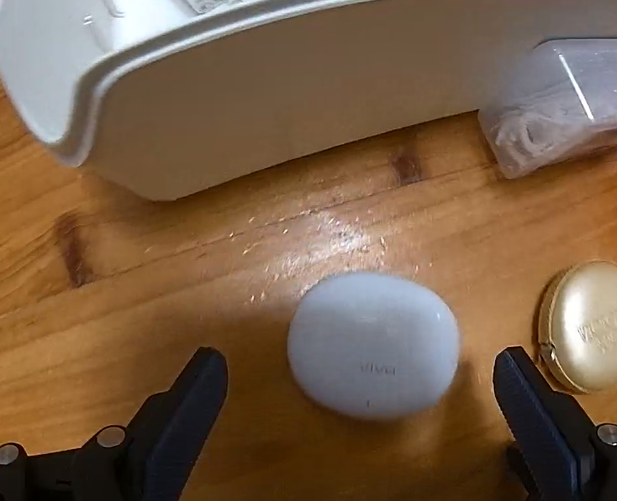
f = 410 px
<question>So how far away from us is the spot at (x=309, y=406) in this picture? Measure in cm. Return JSON.</question>
<answer>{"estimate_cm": 13}</answer>
<question>If I'm looking through this camera, how far away is the spot at (x=552, y=359)? Measure in cm. Return JSON.</question>
<answer>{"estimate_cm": 12}</answer>
<question>What's the camera depth reading for the spot at (x=74, y=26)? Measure in cm. Return JSON.</question>
<answer>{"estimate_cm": 11}</answer>
<question>Which would the camera see as farther away: the spot at (x=367, y=354) or the spot at (x=62, y=214)? Return JSON.</question>
<answer>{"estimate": "spot at (x=62, y=214)"}</answer>
<question>Is the spot at (x=450, y=486) less than 24 centimetres from the camera? Return JSON.</question>
<answer>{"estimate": true}</answer>
